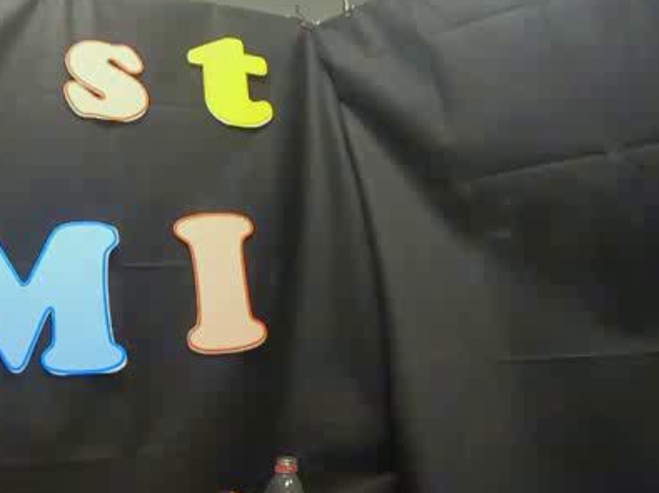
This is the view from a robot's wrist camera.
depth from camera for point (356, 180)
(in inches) roughly 46.5 in
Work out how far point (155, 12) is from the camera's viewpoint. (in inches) roughly 46.3 in
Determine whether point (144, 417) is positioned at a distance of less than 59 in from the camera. yes
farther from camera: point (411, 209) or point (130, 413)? point (411, 209)
